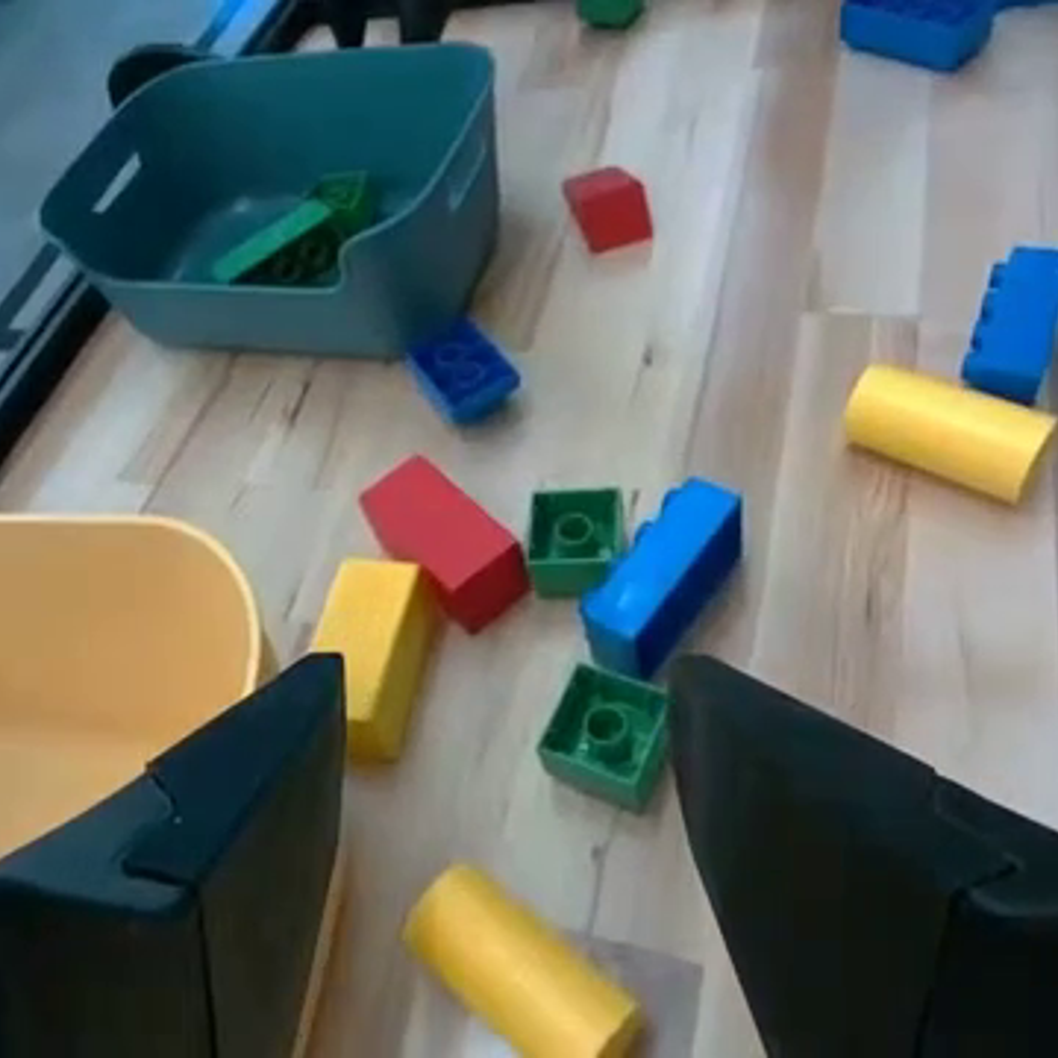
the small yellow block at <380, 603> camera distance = 32.7 cm
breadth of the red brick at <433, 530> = 3.0 cm
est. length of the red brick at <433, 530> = 6.7 cm
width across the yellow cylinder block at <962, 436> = 3.0 cm
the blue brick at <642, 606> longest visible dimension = 7.1 cm
